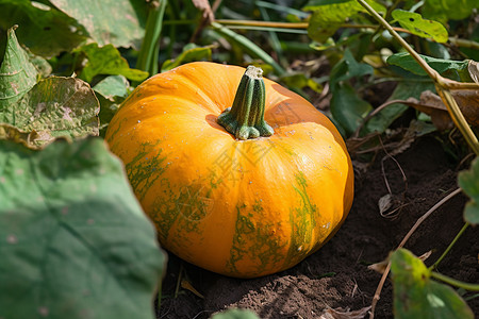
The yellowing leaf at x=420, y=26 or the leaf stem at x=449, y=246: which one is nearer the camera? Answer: leaf stem
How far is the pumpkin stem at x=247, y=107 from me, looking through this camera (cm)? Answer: 86.6
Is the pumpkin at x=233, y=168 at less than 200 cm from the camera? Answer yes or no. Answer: yes
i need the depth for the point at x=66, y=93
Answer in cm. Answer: 87.1
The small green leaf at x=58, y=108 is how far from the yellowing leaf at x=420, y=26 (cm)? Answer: 44.2
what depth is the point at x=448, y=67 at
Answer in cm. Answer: 90.4
